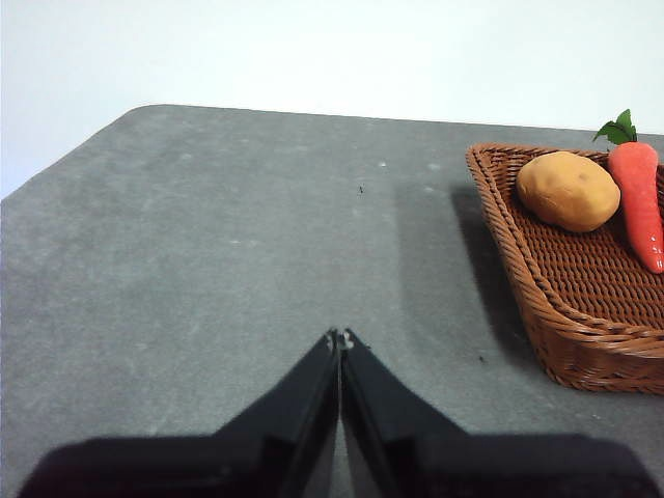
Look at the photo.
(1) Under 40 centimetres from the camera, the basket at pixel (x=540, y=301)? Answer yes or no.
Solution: Yes.
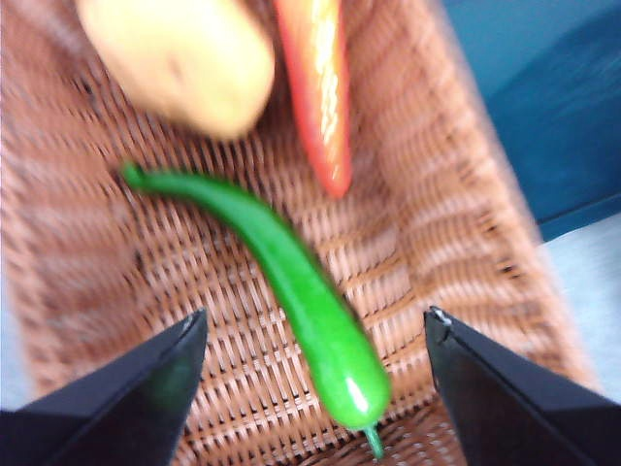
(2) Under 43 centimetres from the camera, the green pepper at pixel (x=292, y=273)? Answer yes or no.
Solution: Yes.
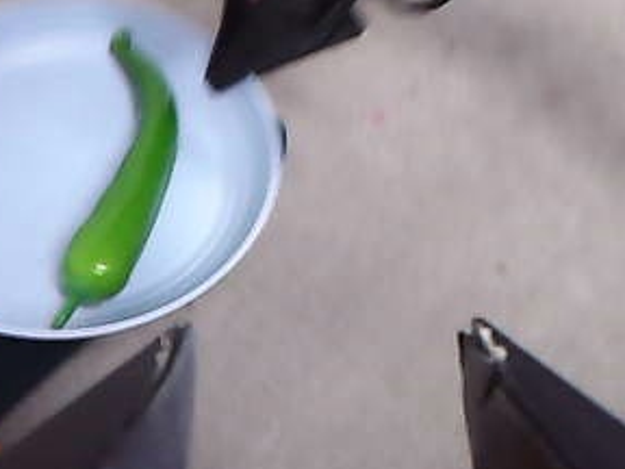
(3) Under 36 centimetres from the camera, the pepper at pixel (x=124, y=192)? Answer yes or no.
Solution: No.
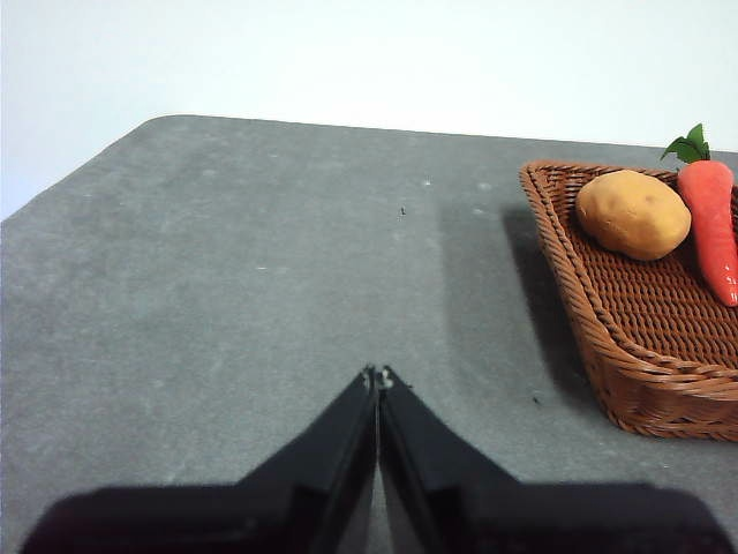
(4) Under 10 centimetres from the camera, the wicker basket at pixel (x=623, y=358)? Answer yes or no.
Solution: No.
